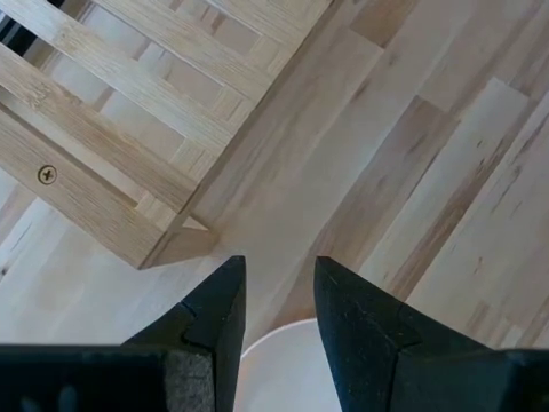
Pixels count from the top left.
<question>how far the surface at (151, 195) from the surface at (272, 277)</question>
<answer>Just about 18.1 cm.</answer>
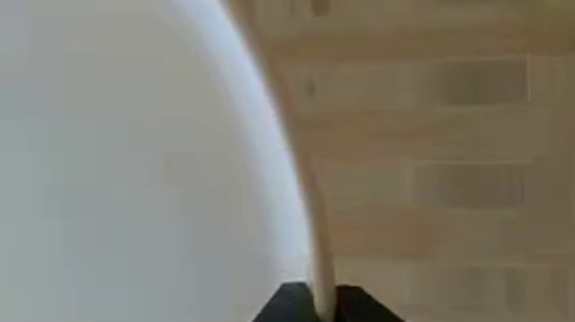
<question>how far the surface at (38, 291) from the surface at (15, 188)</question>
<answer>Just about 2.0 cm.</answer>
